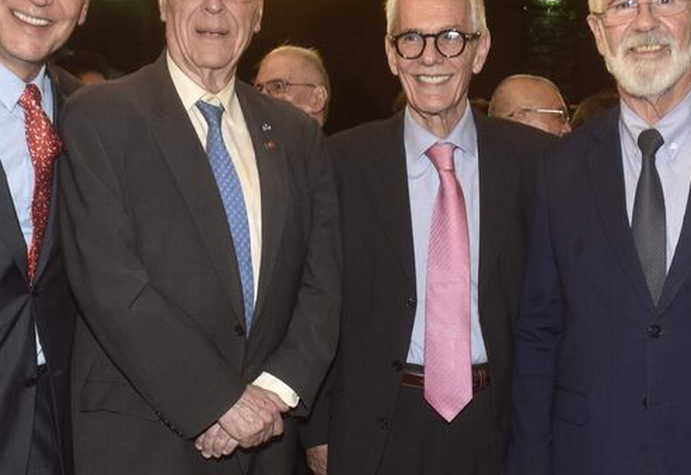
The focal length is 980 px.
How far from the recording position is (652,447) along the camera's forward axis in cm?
204

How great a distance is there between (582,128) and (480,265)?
15.8 inches

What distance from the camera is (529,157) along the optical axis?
2527 millimetres

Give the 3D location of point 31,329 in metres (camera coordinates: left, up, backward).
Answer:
(0.67, -0.20, -2.08)

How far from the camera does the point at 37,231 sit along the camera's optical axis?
2094mm

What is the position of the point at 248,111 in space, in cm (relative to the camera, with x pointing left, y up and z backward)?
(23, 29, -230)

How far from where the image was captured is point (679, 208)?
2070mm

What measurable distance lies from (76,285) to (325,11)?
12515 mm

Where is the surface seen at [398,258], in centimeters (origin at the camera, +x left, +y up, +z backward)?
(-13, -5, -238)

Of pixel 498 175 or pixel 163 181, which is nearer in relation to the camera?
pixel 163 181

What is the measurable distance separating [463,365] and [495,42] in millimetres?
11852

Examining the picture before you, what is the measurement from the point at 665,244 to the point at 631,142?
253mm

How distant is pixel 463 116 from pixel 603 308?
68 centimetres

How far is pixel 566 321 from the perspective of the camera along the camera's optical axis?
2.18 m

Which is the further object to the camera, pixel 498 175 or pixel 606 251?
pixel 498 175

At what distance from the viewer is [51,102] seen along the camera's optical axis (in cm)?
227

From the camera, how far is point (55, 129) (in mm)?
2192

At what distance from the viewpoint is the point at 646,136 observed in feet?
6.83

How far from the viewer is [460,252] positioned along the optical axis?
2.36 metres

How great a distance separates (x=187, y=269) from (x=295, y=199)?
1.05ft
